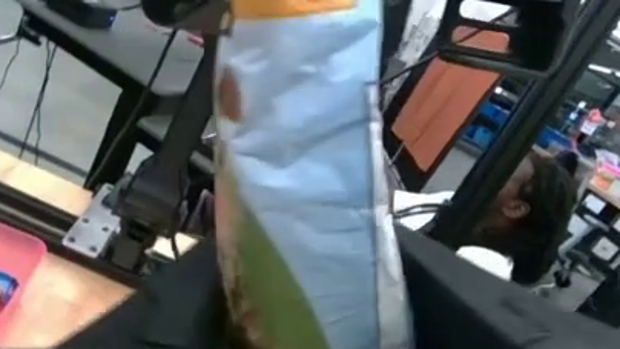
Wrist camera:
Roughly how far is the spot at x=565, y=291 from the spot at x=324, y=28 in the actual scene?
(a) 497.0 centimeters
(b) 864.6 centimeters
a
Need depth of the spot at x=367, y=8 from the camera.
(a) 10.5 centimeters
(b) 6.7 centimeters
b
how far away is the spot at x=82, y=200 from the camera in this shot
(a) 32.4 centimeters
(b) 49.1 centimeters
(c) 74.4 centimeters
c
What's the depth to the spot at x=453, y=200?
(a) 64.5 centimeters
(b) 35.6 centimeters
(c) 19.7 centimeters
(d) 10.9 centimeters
a
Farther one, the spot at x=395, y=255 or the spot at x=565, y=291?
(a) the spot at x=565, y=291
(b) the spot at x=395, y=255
a
